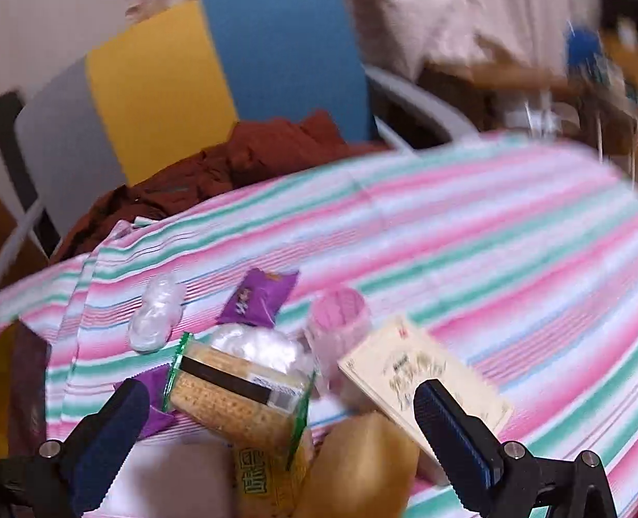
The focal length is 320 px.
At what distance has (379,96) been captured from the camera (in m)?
0.82

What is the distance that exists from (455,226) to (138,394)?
30.6 centimetres

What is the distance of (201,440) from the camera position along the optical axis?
0.19m

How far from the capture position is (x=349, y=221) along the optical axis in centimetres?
33.1

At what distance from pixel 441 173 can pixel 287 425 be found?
0.33m

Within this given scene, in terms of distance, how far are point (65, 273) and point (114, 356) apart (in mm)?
235

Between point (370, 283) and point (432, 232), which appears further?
point (432, 232)

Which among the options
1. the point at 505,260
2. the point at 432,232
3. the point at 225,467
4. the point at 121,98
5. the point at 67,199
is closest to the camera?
the point at 225,467

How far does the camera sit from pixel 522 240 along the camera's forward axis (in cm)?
27.7

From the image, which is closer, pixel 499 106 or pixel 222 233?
pixel 222 233

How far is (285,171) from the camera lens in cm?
41.0

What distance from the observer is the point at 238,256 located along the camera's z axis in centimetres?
32.2

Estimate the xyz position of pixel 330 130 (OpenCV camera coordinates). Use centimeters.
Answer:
(2.9, -27.2, 63.8)

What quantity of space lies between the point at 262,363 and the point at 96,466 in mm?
148

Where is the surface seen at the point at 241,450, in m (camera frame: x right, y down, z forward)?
(-0.046, 0.119, 0.168)

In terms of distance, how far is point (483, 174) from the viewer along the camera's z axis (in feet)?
1.17

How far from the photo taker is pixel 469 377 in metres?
0.15

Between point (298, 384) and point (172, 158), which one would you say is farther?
point (172, 158)

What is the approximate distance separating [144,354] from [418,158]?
0.38m

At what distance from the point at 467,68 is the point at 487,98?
0.14m

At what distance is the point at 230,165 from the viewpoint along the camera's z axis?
630 millimetres

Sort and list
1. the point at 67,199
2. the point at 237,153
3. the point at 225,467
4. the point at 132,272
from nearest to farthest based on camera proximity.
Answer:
the point at 225,467 < the point at 132,272 < the point at 237,153 < the point at 67,199

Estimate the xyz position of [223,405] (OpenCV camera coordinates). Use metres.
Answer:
(-0.057, 0.088, 0.171)
